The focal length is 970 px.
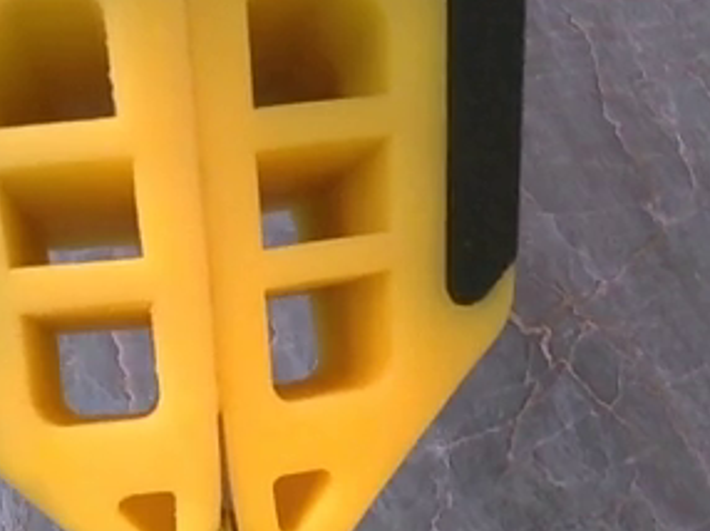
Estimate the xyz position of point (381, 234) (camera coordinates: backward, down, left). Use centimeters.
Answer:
(-8.2, -0.3, -0.2)

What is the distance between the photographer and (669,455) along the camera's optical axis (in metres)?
0.288

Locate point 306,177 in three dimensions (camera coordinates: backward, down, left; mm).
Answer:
(-85, -8, 4)

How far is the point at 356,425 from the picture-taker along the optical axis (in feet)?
0.280

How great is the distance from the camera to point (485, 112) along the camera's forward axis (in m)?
0.082

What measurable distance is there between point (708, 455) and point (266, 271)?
242 millimetres

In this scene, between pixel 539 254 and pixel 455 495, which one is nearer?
pixel 455 495

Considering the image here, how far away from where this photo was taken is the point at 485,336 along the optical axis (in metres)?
0.087

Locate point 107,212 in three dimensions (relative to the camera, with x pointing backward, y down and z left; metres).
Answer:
(-0.082, -0.005, 0.021)

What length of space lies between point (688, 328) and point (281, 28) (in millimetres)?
260

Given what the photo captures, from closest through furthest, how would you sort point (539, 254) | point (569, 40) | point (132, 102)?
point (132, 102)
point (539, 254)
point (569, 40)

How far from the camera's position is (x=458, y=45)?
0.263ft

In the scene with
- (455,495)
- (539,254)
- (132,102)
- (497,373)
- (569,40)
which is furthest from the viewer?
(569,40)

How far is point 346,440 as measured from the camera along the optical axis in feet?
0.280

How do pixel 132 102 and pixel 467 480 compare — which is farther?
pixel 467 480

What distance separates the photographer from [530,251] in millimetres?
322

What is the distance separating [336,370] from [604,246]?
25.1 centimetres

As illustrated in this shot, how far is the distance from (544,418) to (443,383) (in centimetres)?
21.0

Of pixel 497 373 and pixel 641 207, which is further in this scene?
pixel 641 207

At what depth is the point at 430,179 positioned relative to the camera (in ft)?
0.269

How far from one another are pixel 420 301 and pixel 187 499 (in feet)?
0.086

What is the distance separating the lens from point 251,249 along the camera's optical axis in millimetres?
79
